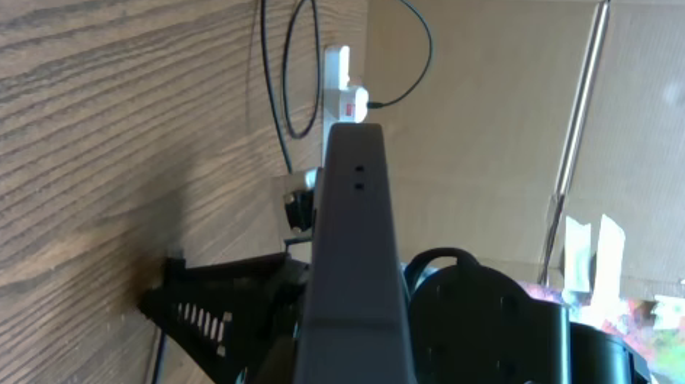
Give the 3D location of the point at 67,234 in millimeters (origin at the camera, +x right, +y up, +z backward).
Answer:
(-131, -20, -217)

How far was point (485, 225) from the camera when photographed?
1.075m

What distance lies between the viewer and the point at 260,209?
0.483m

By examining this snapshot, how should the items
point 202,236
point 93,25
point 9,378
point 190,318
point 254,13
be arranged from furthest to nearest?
point 254,13 > point 202,236 > point 190,318 > point 93,25 > point 9,378

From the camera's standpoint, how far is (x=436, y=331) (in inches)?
8.05

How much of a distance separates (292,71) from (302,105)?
62 mm

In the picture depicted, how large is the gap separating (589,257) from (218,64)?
967 millimetres

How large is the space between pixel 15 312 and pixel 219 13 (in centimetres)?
24.2

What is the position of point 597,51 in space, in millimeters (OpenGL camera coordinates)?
(480, 266, -915)

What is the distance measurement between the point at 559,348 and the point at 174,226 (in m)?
0.239

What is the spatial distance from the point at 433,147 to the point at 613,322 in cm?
56.7

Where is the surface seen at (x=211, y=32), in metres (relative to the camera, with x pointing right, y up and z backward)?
(-0.094, 0.114, -0.333)

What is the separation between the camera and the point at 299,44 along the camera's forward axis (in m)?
0.544

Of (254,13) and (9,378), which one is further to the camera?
(254,13)

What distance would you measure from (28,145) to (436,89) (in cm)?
89.7

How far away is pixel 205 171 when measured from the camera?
0.351 meters

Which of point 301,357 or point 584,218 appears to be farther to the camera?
point 584,218

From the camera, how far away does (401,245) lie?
1140mm

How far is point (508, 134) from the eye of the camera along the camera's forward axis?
999 millimetres

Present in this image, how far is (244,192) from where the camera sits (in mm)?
432

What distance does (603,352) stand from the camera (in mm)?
271

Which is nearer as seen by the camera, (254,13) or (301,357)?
(301,357)

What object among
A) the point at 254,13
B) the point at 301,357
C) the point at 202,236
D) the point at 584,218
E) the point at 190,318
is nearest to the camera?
the point at 301,357
